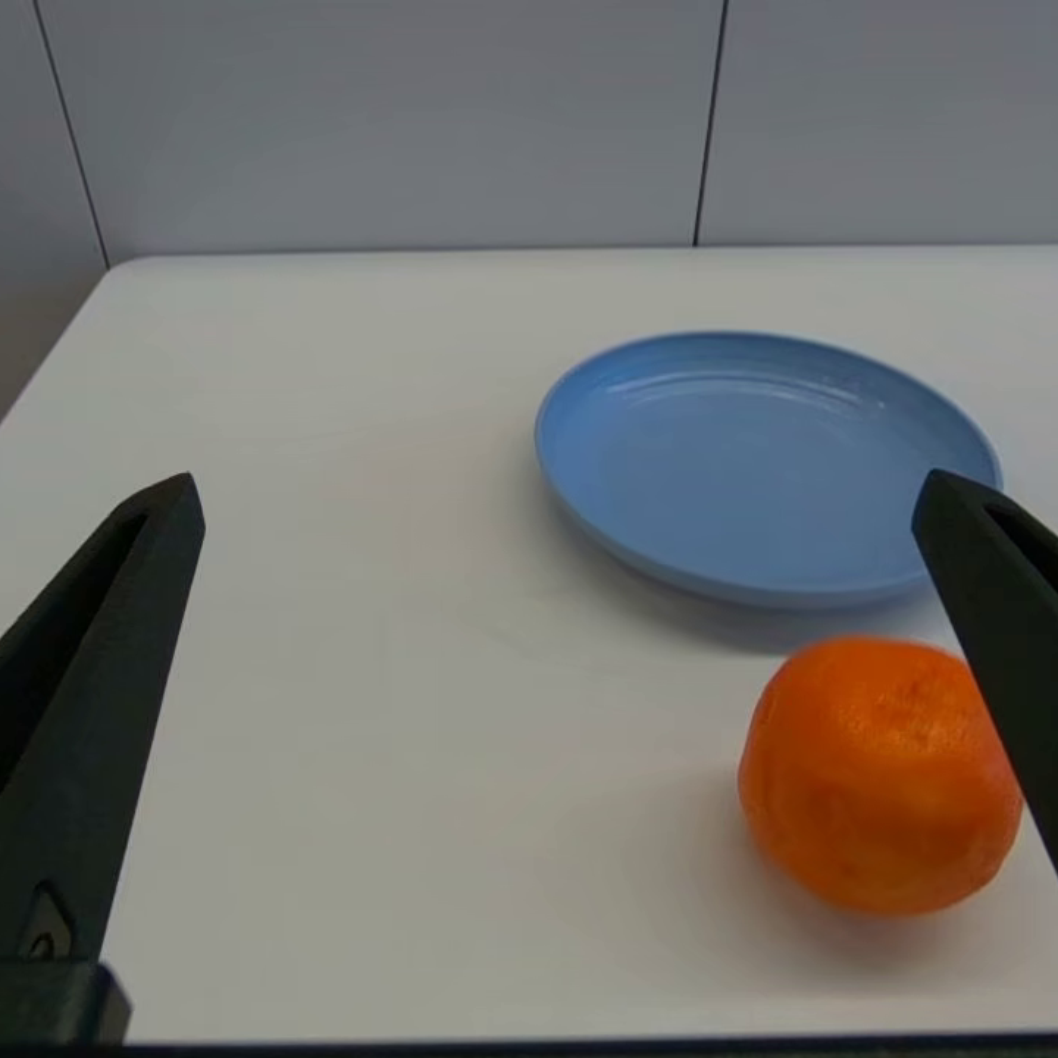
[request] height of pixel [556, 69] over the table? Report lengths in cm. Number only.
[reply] 11.3
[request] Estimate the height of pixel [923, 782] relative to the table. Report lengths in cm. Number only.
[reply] 5.7
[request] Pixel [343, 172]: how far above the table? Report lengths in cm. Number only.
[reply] 5.4
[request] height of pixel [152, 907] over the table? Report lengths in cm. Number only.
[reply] 0.0
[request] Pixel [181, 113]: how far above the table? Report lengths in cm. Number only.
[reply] 9.2
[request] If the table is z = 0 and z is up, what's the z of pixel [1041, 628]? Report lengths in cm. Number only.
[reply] 19.8
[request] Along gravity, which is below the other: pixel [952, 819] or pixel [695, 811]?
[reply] pixel [695, 811]
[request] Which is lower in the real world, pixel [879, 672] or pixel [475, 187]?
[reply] pixel [475, 187]
